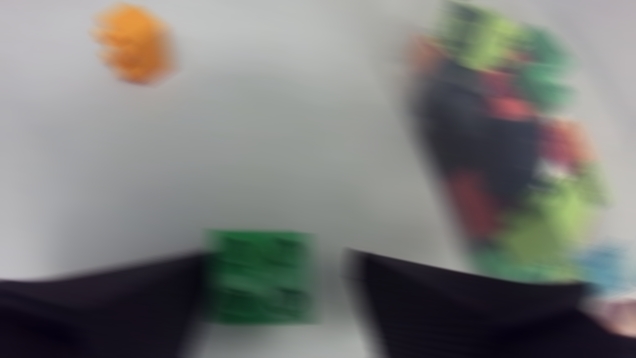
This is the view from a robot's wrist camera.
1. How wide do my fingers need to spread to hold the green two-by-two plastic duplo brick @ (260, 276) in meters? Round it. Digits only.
0.03
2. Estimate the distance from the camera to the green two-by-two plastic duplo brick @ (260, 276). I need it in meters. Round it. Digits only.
0.10
